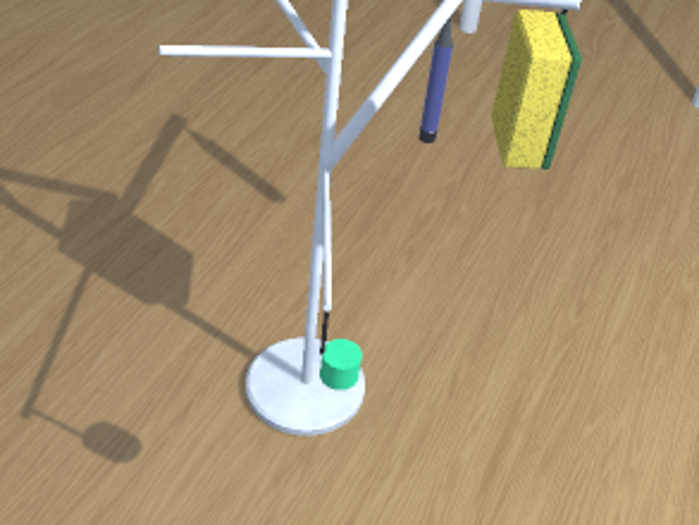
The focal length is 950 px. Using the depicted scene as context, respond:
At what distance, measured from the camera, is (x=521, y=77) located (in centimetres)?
58.7

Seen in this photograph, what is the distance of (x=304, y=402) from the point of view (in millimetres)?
912

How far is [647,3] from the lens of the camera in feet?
5.32

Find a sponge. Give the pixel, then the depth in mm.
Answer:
(535, 89), 585 mm

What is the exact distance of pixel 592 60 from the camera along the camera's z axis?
1460 mm

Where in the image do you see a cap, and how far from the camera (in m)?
(339, 363), 0.639 m
